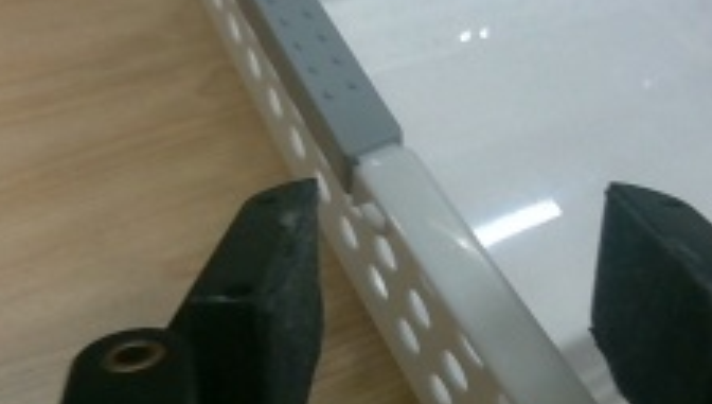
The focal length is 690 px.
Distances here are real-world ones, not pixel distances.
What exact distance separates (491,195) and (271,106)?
70mm

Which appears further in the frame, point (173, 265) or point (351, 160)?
point (173, 265)

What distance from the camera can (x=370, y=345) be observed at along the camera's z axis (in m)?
0.177

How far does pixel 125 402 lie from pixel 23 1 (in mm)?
203

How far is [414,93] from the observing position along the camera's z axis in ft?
0.738

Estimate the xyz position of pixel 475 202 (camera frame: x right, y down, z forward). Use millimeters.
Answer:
(36, 0, 205)

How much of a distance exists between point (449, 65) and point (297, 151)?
0.244 feet

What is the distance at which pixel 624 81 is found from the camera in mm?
241

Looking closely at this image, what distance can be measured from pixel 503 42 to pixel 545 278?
93 mm

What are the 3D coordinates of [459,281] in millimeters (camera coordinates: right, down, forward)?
(15, 12, 101)

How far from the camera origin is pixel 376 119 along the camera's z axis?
0.114 meters

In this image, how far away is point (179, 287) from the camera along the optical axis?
0.590ft

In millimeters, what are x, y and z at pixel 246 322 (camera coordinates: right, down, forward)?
(-11, 13, 73)

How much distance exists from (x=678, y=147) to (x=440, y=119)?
0.271 ft

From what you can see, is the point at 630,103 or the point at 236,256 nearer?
the point at 236,256

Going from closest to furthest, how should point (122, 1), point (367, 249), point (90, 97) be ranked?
point (367, 249) → point (90, 97) → point (122, 1)

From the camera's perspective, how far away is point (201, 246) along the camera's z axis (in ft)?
0.614

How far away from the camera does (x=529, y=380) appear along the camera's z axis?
84 millimetres

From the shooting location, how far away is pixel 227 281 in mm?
77

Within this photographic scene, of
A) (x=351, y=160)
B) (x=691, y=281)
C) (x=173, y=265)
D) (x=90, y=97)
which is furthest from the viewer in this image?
(x=90, y=97)

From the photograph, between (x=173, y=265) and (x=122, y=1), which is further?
(x=122, y=1)

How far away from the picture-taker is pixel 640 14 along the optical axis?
0.262 metres

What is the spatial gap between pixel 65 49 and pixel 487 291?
0.575 ft
